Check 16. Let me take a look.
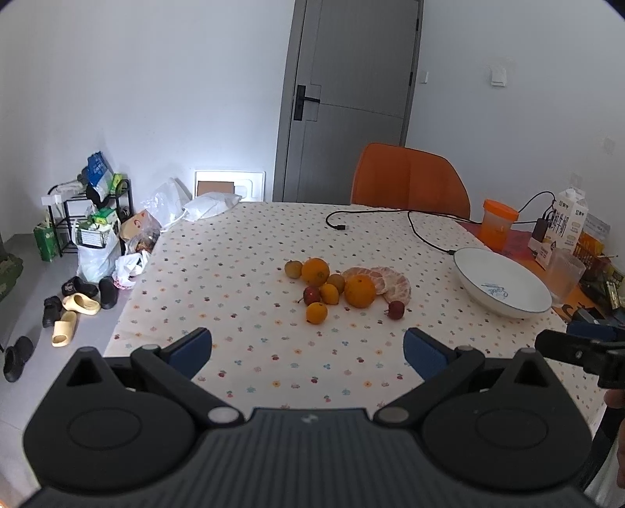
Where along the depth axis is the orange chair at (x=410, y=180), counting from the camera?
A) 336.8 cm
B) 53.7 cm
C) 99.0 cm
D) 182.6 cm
C)
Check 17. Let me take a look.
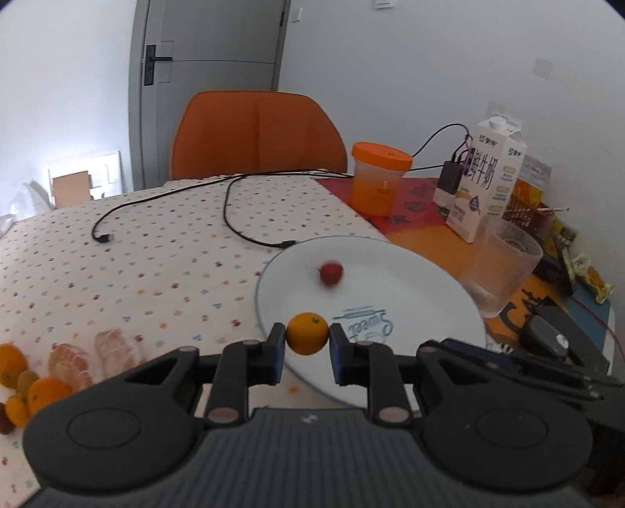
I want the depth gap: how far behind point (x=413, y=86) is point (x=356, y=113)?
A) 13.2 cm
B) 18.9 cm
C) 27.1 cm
C)
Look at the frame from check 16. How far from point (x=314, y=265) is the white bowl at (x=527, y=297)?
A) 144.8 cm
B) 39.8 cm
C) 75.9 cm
B)
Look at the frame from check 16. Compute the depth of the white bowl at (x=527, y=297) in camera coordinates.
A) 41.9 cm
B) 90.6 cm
A)
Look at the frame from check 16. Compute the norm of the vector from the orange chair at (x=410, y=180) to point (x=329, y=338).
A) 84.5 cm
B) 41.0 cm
A)
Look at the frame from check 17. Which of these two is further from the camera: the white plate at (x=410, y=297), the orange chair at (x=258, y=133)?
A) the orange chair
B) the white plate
A)
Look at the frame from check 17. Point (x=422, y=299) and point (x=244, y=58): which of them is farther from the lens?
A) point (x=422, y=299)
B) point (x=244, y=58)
B)
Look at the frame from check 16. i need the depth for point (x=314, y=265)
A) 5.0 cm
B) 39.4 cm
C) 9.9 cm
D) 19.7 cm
B)
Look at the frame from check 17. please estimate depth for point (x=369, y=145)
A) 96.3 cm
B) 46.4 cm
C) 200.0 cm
B)
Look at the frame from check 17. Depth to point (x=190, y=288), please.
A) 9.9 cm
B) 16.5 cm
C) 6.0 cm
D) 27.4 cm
D)
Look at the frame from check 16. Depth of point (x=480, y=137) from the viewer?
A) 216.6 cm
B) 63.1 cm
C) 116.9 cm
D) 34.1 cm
C)
